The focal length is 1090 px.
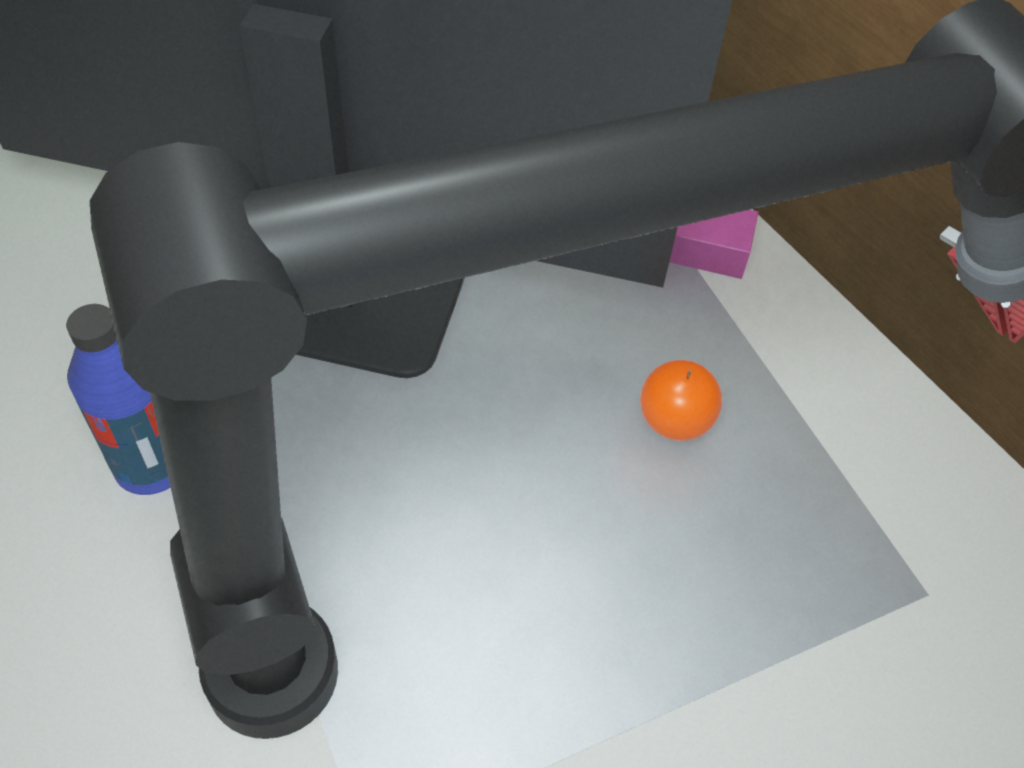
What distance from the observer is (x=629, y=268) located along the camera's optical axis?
843 mm

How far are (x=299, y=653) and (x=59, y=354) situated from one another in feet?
1.201

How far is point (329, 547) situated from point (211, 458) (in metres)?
0.337

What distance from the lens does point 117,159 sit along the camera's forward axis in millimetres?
884

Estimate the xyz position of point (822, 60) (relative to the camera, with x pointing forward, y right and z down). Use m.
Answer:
(1.180, 0.337, -0.351)

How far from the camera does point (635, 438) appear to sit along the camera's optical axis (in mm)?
871

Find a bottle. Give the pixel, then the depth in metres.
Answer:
(114, 403), 0.725 metres

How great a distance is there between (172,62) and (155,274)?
1.526ft

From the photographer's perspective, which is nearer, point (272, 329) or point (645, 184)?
point (272, 329)

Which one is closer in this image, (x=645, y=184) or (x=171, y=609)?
(x=645, y=184)

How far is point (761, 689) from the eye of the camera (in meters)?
0.755

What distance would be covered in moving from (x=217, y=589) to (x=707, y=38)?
43.2 cm

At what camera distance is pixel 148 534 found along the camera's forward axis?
80.4 centimetres

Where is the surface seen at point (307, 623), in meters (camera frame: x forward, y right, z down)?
(0.615, -0.116, 0.136)

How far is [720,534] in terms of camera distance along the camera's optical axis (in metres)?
0.823

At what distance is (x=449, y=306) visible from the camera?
3.047 feet

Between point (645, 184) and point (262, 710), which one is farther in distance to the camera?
point (262, 710)

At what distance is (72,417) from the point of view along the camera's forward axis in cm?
86.0
